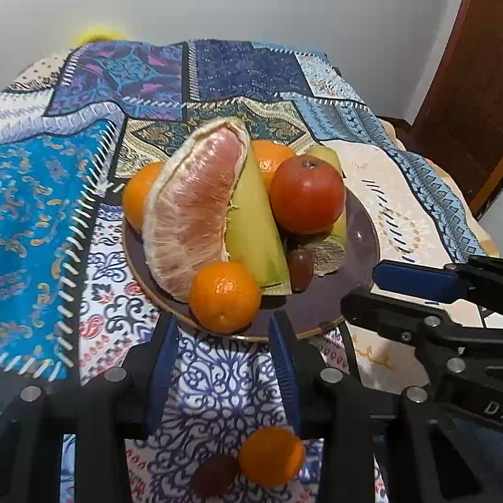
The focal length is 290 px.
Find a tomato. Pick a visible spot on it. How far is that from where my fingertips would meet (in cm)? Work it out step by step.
Where the fingertips would meet: at (225, 321), depth ≈ 13.1 cm
Tomato: at (308, 193), depth ≈ 15.5 cm
Forward = object depth - fingertip depth = 15.5 - 13.1 = 2.4 cm
Right of the fingertips ≈ 4.6 cm
Down from the fingertips ≈ -6.4 cm
Straight-line distance = sqrt(forward^2 + right^2 + down^2) = sqrt(2.4^2 + 4.6^2 + (-6.4)^2) = 8.2 cm
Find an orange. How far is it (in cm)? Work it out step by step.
Pixel: (225, 296)
Edge pixels: (208, 265), (240, 328)
Apparent size = sqrt((240 - 208)^2 + (328 - 265)^2) = 71 px
Actual size ≈ 3.6 cm
Depth = focal length * actual size / apparent size = 290 * 3.6 / 71 = 14.7 cm
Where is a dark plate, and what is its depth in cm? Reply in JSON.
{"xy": [313, 311], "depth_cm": 17.3}
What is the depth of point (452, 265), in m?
0.13
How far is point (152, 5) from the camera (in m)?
0.85
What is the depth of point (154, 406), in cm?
7.4
